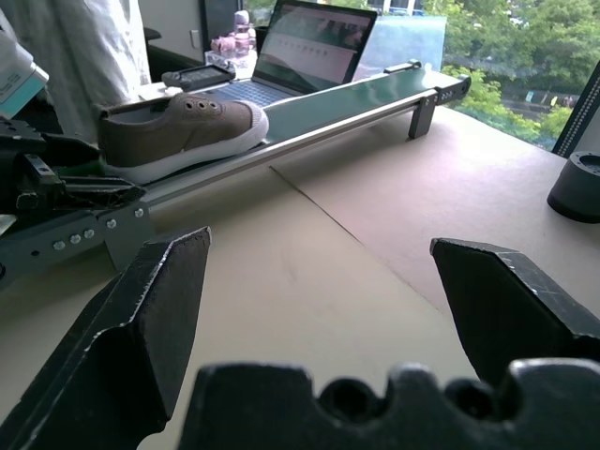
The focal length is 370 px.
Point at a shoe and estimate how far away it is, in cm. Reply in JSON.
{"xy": [144, 144], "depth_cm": 32.0}
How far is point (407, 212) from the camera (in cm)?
43.6
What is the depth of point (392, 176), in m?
0.50
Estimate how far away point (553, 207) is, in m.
0.45
